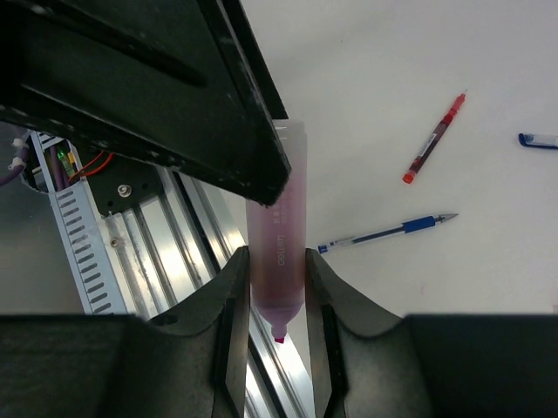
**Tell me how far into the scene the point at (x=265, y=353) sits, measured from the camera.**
12.4 in.

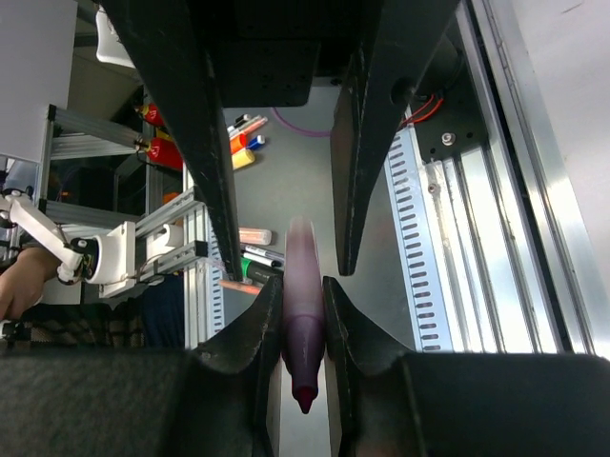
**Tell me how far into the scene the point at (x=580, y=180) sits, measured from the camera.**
12.5 in.

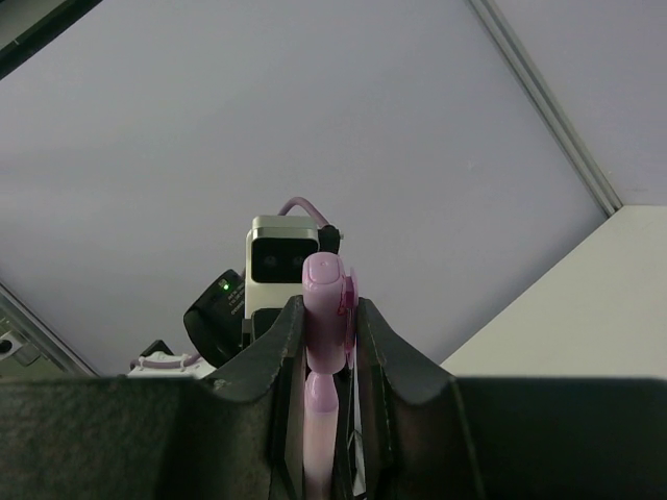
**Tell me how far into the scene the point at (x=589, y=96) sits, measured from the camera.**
28.9 in.

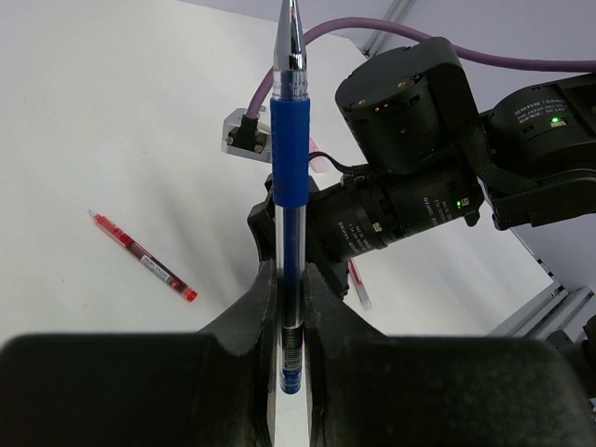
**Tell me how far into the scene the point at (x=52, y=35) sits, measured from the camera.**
17.1 in.

